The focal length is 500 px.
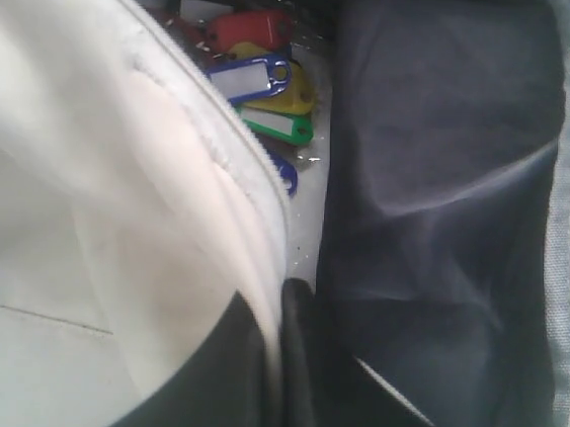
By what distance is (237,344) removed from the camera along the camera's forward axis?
8.7 centimetres

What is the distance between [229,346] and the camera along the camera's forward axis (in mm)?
86

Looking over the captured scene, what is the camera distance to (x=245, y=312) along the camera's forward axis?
98mm

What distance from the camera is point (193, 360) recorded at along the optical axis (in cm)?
8.2

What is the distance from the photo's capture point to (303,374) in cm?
7.9

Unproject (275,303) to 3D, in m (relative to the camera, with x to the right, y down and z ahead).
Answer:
(-0.002, 0.018, 0.103)

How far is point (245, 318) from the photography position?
9.6 centimetres

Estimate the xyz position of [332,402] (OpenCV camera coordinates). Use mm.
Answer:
(7, 26, 72)

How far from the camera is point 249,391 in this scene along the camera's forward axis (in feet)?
0.241

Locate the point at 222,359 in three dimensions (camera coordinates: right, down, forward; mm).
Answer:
(-10, 23, 82)

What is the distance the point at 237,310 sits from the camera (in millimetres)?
99

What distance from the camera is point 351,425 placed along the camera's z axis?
6.6 cm
